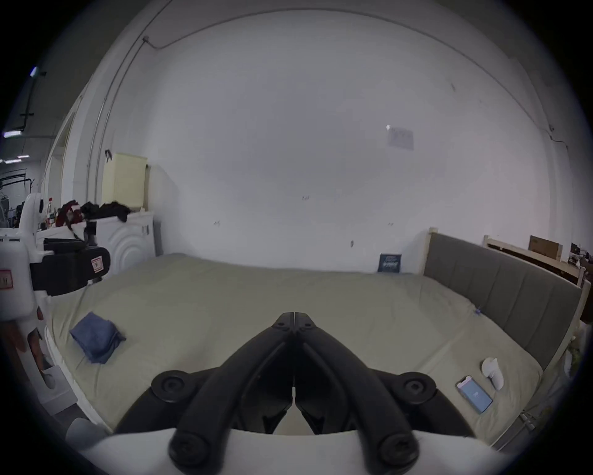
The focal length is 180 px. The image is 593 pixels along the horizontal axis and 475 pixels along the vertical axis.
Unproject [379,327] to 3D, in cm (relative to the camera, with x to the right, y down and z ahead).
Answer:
(29.7, 32.4, 53.4)

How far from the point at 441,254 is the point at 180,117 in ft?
7.413

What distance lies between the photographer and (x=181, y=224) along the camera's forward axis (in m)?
1.230

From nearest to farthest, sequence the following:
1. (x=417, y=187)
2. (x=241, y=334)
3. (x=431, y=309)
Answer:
(x=241, y=334)
(x=431, y=309)
(x=417, y=187)

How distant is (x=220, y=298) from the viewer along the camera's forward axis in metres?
0.683

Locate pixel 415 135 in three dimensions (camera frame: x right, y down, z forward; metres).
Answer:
(0.895, -0.770, 0.973)

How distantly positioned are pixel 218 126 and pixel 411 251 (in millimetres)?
1733

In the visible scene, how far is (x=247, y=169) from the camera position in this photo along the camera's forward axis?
1.121 m

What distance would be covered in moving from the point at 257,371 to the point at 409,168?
1.388 meters

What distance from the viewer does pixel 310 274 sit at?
3.405ft

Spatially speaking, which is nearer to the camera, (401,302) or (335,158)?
(401,302)

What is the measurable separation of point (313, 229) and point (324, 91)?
1.033 m

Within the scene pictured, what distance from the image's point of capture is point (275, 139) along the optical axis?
42.26 inches

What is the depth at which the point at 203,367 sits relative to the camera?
0.332 metres

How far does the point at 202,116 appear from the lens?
106.9 centimetres

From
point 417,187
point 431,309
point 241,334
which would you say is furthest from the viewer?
point 417,187

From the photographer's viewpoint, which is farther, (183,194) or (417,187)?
(183,194)

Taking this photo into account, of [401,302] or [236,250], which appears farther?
[236,250]

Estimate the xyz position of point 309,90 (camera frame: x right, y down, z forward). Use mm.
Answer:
(96, -1072, 984)

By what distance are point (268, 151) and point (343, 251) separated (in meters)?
0.848

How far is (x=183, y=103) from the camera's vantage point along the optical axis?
1.051 metres

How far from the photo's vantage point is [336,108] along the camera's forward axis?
998mm

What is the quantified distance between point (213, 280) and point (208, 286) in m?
0.073
